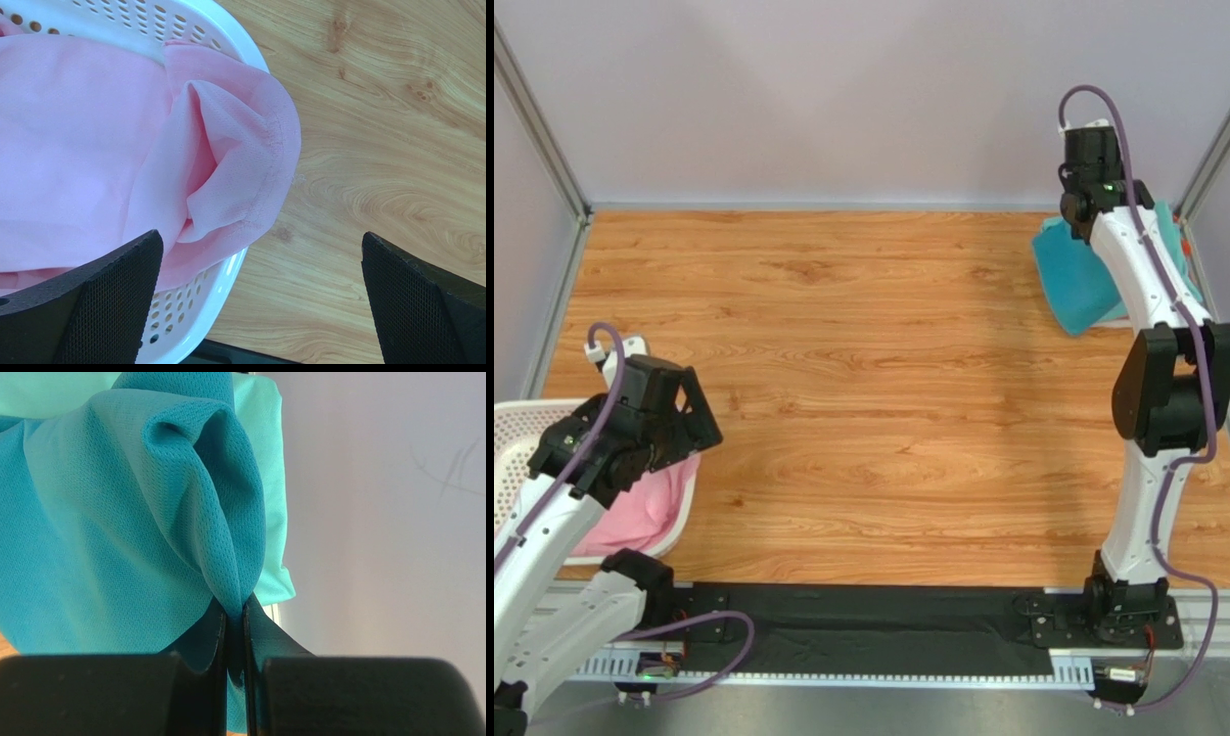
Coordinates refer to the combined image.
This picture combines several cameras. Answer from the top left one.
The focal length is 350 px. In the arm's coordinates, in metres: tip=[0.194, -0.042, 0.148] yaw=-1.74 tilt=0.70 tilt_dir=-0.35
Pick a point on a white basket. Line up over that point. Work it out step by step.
White basket: pixel (213, 309)
Where the gripper would land: (251, 219)
Error right in the picture ≈ -0.021 m
Error up in the picture ≈ -0.061 m
Picture right, in the arm's axes = (cos(yaw), sin(yaw)) = (cos(-1.74), sin(-1.74)) = (-0.168, -0.986)
Picture up, in the arm's axes = (-sin(yaw), cos(yaw)) = (0.986, -0.168)
Move = error right * picture right + error up * picture up = -0.021 * (-0.168, -0.986) + (-0.061) * (0.986, -0.168) = (-0.057, 0.031) m
New position = tip + move = (0.194, -0.042) + (-0.057, 0.031) = (0.137, -0.011) m
Distance to move = sqrt((-0.057)^2 + 0.031^2) = 0.065 m
Lined up before moving (within 0.02 m)? 0.065 >= 0.02, so no
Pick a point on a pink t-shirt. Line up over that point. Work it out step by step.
Pink t-shirt: pixel (36, 160)
Where the gripper would land: (251, 219)
Error right in the picture ≈ -0.136 m
Error up in the picture ≈ 0.025 m
Picture right, in the arm's axes = (cos(yaw), sin(yaw)) = (cos(-1.74), sin(-1.74)) = (-0.168, -0.986)
Picture up, in the arm's axes = (-sin(yaw), cos(yaw)) = (0.986, -0.168)
Move = error right * picture right + error up * picture up = -0.136 * (-0.168, -0.986) + 0.025 * (0.986, -0.168) = (0.047, 0.130) m
New position = tip + move = (0.194, -0.042) + (0.047, 0.130) = (0.241, 0.088) m
Distance to move = sqrt(0.047^2 + 0.130^2) = 0.138 m
Lined up before moving (within 0.02 m)? 0.138 >= 0.02, so no
